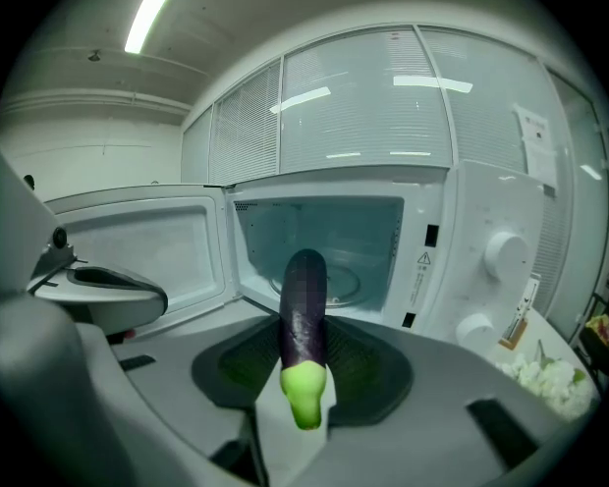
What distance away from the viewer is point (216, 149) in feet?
4.39

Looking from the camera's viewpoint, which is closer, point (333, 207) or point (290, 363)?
point (290, 363)

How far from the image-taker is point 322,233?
48.3 cm

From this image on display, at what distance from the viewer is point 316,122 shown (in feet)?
2.56

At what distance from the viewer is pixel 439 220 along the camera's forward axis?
0.376 feet

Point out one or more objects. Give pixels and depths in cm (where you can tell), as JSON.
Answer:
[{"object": "dark purple eggplant", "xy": [304, 298], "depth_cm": 10.7}, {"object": "glass turntable", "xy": [334, 284]}]

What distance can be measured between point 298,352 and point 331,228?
40.8cm

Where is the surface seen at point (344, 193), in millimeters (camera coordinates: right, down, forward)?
(45, -56, 160)

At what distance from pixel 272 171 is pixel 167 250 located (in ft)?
3.27

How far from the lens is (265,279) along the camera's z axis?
0.34 meters

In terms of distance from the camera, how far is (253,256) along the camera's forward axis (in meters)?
0.34

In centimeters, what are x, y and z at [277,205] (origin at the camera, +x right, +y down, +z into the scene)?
(-7.2, -10.1, 38.5)

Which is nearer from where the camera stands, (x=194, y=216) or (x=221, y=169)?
(x=194, y=216)

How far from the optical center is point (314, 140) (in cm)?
81.7

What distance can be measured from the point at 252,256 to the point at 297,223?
0.656 feet

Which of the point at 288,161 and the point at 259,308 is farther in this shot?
the point at 288,161

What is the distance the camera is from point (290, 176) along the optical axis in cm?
18.9

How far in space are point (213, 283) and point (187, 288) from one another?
0.05 meters
